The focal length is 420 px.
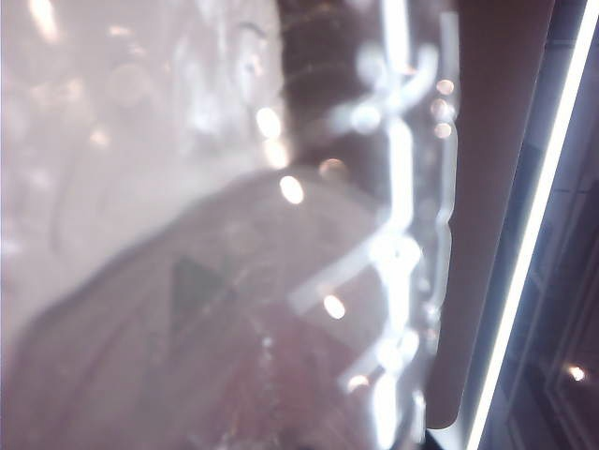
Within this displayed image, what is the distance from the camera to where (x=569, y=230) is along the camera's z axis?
232.7 cm

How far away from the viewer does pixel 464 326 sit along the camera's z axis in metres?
0.586

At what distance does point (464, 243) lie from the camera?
1.777ft

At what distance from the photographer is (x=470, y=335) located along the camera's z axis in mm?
591

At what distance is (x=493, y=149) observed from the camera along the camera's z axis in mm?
491

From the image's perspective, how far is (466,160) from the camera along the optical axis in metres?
0.500

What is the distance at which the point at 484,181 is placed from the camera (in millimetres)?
507

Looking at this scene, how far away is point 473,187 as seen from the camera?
1.679 ft

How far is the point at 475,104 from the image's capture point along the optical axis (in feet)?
1.545

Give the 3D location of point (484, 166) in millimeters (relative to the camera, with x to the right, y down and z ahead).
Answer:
(210, -67, 500)

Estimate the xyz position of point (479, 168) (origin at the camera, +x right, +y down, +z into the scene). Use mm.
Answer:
(205, -65, 502)
